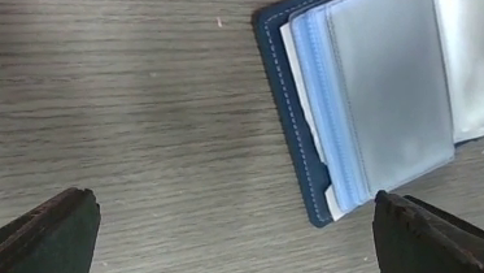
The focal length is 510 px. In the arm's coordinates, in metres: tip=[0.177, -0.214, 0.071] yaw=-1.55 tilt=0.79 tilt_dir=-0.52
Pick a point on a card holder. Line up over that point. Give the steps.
Card holder: at (328, 18)
Where the gripper would land: (167, 163)
Gap right in the picture: about 0.065 m
Gap up in the picture: about 0.055 m
Picture right, in the arm's axes = (cos(yaw), sin(yaw)) = (cos(-1.55), sin(-1.55)) = (0.021, -1.000)
Picture up, in the arm's axes = (-sin(yaw), cos(yaw)) = (1.000, 0.021)
Move = gap right * picture right + gap up * picture up = 0.065 * (0.021, -1.000) + 0.055 * (1.000, 0.021) = (0.056, -0.064) m
Goal = tip + move = (0.177, -0.214) + (0.056, -0.064) = (0.233, -0.278) m
Length of the move = sqrt(0.056^2 + (-0.064)^2) = 0.085 m
Lined up to begin with (within 0.02 m)? 0.085 >= 0.02, so no
